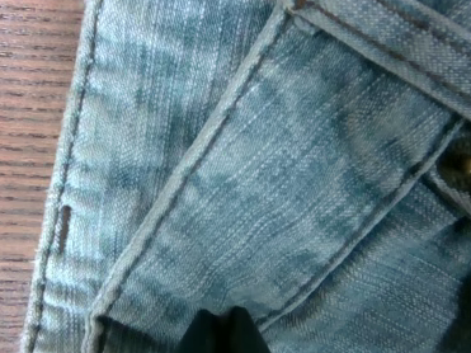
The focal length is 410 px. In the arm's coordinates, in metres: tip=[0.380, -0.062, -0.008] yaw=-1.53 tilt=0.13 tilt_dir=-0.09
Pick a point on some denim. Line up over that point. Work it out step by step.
Denim: at (290, 75)
Where the gripper would land: (222, 328)
Error right in the image ≈ 0.012 m
Error up in the image ≈ 0.057 m
Image right, in the arm's axes = (cos(yaw), sin(yaw)) = (cos(-1.53), sin(-1.53)) = (0.041, -0.999)
Image up, in the arm's axes = (-sin(yaw), cos(yaw)) = (0.999, 0.041)
Move = error right × image right + error up × image up = 0.012 × (0.041, -0.999) + 0.057 × (0.999, 0.041) = (0.057, -0.010) m
Goal = tip + move = (0.380, -0.062) + (0.057, -0.010) = (0.437, -0.072) m
Length of the move = √(0.057² + (-0.010)²) = 0.058 m
Lined up before the move (within 0.02 m)? 0.058 ≥ 0.02, so no
